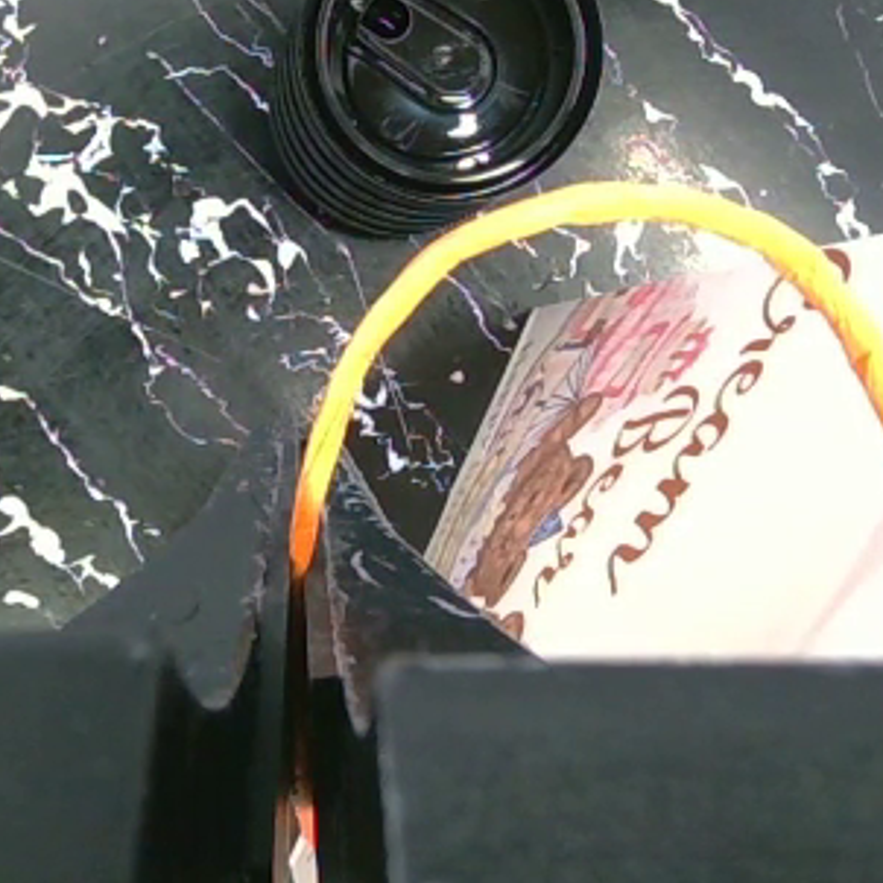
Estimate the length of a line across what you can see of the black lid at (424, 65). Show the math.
Actual size ≈ 8.6 cm
Edge pixels: (302, 21), (580, 122)
Size in the image = √((580 − 302)² + (122 − 21)²) = 296 px
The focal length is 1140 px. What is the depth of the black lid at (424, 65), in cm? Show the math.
Distance from the camera = focal length × actual size / size in the image = 1140 × 8.6 / 296 = 33.1 cm
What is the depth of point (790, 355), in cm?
23.4
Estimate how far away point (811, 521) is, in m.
0.183
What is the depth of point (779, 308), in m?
0.256
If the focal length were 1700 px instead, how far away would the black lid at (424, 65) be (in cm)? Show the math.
Distance from the camera = focal length × actual size / size in the image = 1700 × 8.6 / 296 = 49.4 cm
